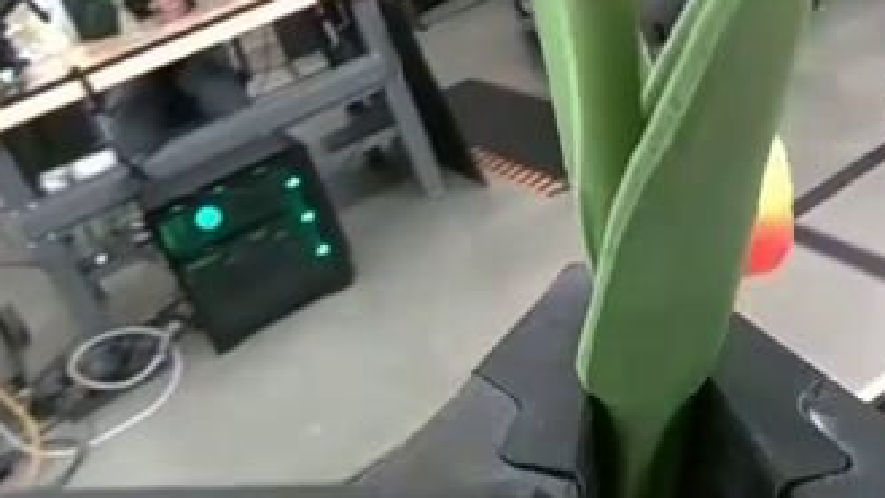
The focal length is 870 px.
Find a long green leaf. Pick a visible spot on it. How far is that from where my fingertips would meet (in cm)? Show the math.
Where the fingertips would meet: at (624, 311), depth ≈ 11.0 cm
Long green leaf: at (681, 219), depth ≈ 7.5 cm
Ahead = object depth - fingertip depth = 7.5 - 11.0 = -3.5 cm
Right of the fingertips ≈ 0.2 cm
Down from the fingertips ≈ -1.4 cm
Straight-line distance = √(ahead² + right² + down²) = √((-3.5)² + 0.2² + (-1.4)²) = 3.8 cm
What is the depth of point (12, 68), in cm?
270.7
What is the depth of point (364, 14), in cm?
277.5
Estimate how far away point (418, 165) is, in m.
2.984
